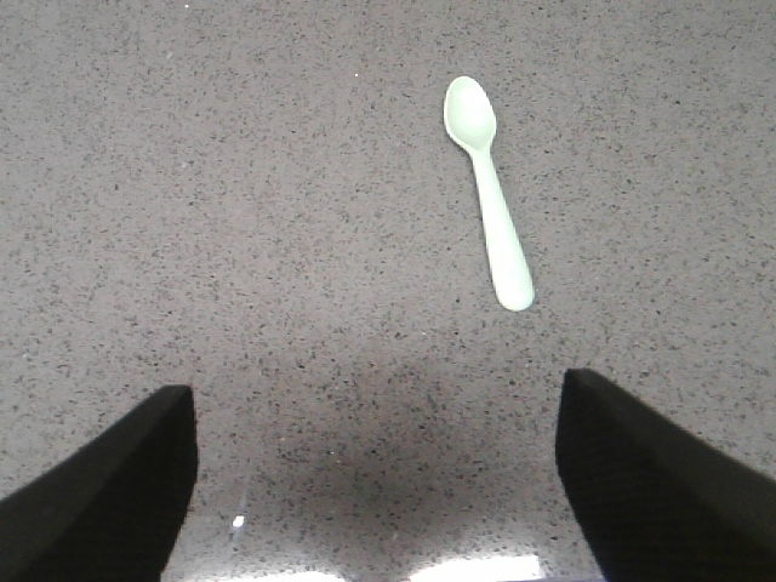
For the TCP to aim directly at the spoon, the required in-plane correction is 65 mm to the right and 18 mm up.
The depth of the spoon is 381 mm.
